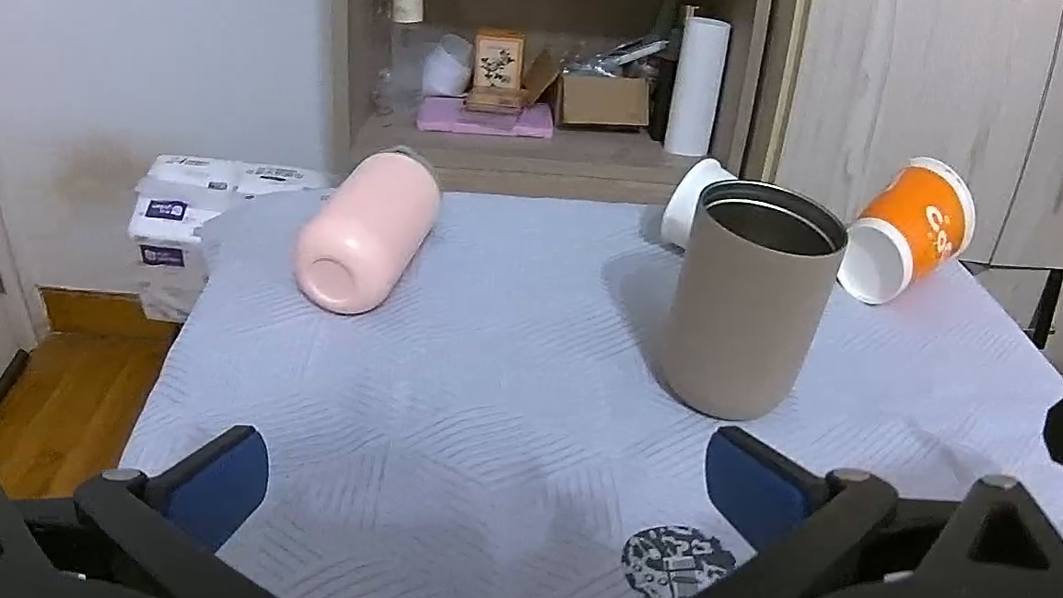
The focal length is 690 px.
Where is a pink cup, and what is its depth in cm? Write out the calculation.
Position in the image: (368, 244)
Opposite edges: (328, 198), (407, 267)
Size in the image = sqrt((407 - 328)^2 + (267 - 198)^2) = 105 px
Physical size ≈ 5.9 cm
Distance from the camera = focal length * physical size / size in the image = 690 * 5.9 / 105 = 38.8 cm
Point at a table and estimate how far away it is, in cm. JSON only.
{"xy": [471, 422], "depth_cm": 31.7}
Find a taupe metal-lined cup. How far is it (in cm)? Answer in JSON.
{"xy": [747, 302], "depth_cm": 28.7}
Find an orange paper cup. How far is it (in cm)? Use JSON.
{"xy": [907, 244], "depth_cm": 39.8}
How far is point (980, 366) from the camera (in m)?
0.372
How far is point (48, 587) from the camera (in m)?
0.059
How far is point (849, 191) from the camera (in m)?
0.727
